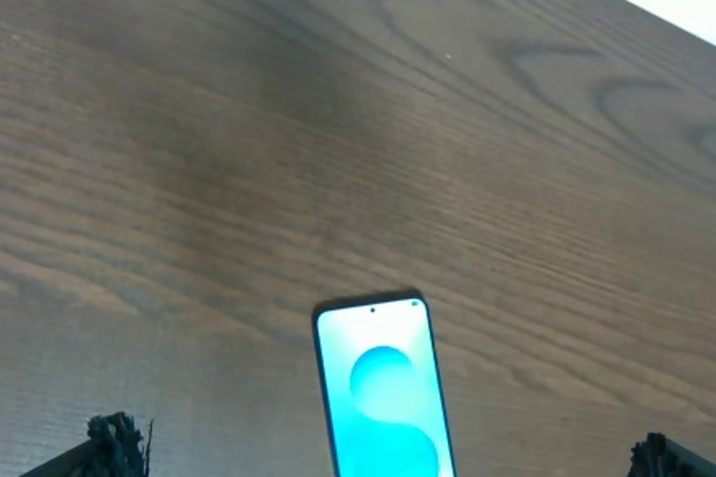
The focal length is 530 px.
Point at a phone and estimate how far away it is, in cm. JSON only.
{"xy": [373, 334], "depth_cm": 32.6}
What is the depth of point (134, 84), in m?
0.31
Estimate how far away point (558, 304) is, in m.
0.39
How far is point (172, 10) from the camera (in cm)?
32.0
